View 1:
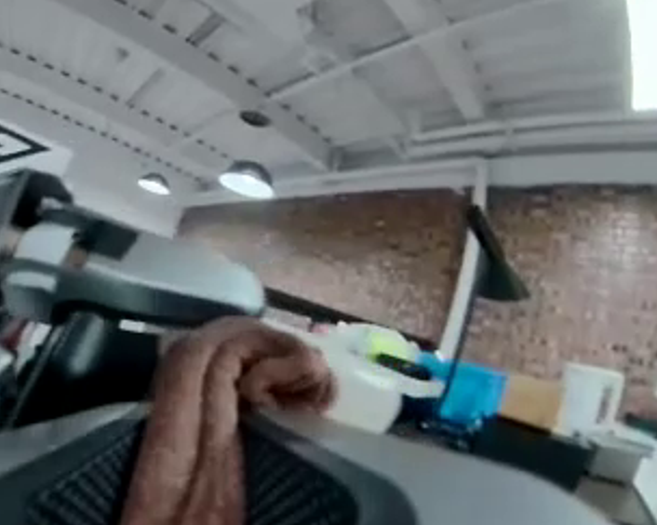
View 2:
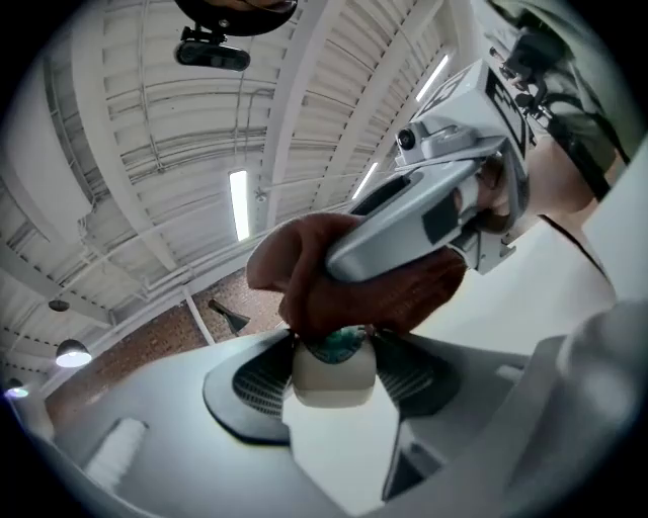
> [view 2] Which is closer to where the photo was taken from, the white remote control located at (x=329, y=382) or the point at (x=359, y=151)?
the white remote control located at (x=329, y=382)
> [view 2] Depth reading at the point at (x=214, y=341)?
1.82 m
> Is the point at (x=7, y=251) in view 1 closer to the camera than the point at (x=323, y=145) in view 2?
yep
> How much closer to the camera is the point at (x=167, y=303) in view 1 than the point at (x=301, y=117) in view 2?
1.59 m
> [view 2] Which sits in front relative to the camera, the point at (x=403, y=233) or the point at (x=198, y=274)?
the point at (x=403, y=233)
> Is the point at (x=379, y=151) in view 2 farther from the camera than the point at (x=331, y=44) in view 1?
yep
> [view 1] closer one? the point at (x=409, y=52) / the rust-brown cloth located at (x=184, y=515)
the rust-brown cloth located at (x=184, y=515)
